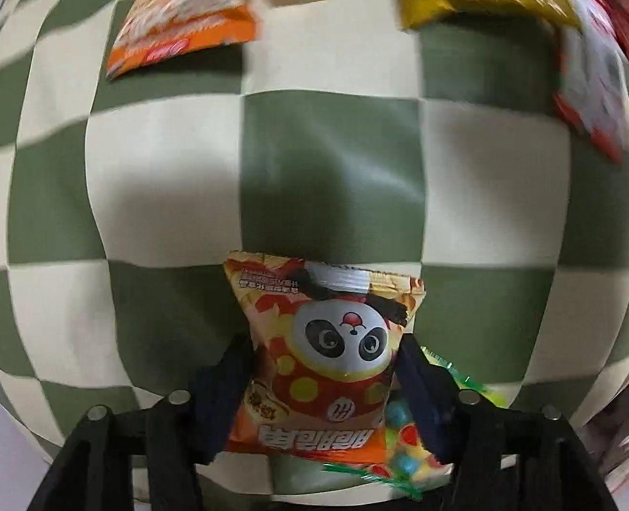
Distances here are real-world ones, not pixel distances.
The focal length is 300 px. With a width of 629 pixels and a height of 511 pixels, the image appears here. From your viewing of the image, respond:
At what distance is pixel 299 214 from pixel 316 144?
2.8 centimetres

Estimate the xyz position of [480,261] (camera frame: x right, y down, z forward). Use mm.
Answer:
(72, 2, 116)

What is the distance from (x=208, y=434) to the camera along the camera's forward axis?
6.5 cm

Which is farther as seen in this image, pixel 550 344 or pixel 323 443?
pixel 550 344

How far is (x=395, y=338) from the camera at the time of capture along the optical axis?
10.4cm

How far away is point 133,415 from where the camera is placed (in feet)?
0.224

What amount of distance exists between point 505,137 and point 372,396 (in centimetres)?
12.0

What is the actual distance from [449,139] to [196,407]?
132 millimetres

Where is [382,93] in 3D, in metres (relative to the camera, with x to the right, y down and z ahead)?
(0.027, -0.066, 0.106)

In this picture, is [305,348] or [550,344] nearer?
[305,348]

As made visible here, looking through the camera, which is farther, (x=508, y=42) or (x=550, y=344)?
(x=550, y=344)

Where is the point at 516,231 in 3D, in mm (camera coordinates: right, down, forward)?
(90, -11, 111)

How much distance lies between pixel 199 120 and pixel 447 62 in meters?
0.108

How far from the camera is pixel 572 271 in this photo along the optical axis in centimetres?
11.1

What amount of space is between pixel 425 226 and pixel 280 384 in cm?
8.4

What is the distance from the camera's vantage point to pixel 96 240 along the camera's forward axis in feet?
0.387

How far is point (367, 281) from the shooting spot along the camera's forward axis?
0.108m

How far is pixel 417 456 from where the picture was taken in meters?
0.118

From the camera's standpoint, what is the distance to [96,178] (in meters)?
0.108

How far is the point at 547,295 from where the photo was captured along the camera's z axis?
0.381 ft

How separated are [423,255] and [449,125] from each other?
56mm
